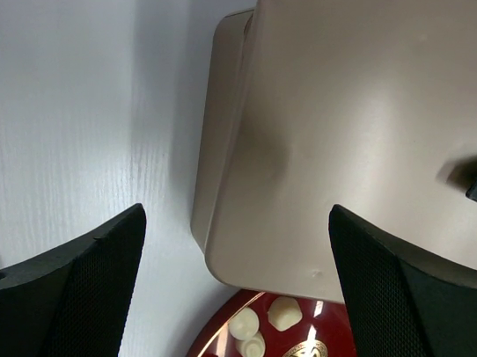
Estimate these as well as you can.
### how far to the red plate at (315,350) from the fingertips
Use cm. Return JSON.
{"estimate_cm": 30.3}

